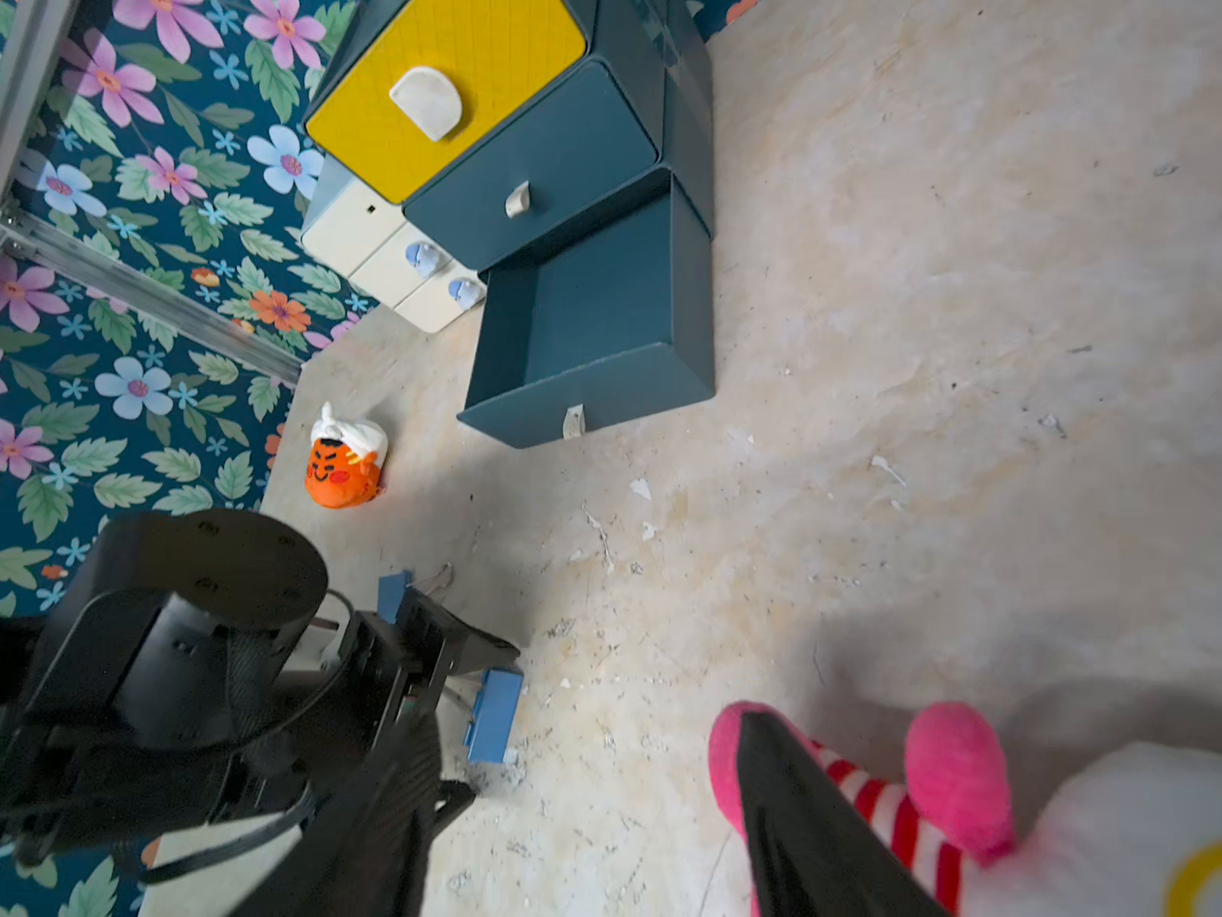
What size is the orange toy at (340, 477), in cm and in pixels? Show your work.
True size ≈ 8.7 cm
Opposite edges: (334, 509), (353, 423)
Apparent size = √((353 − 334)² + (509 − 423)²) = 88 px
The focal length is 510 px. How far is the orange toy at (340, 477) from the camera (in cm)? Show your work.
Depth = focal length × true size ÷ apparent size = 510 × 8.7 ÷ 88 = 50.4 cm
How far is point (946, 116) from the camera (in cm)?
29.8
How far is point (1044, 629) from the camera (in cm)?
19.6
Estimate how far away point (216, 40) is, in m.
0.526
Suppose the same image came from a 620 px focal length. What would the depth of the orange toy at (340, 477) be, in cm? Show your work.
Depth = focal length × true size ÷ apparent size = 620 × 8.7 ÷ 88 = 61.3 cm
